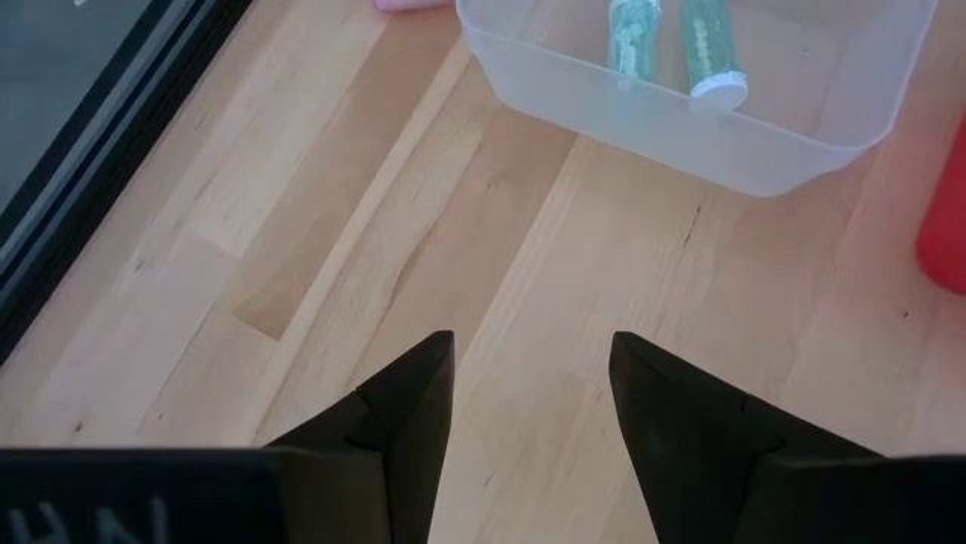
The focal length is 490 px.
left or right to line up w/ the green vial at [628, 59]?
Should be right.

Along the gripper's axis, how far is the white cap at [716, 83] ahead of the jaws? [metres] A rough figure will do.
Looks like 0.16 metres.

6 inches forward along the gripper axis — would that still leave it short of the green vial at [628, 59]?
Yes

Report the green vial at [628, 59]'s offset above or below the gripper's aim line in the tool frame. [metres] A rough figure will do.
You'd move 0.08 metres up.

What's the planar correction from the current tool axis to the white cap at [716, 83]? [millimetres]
It's 100 millimetres right and 63 millimetres up in the gripper's frame.

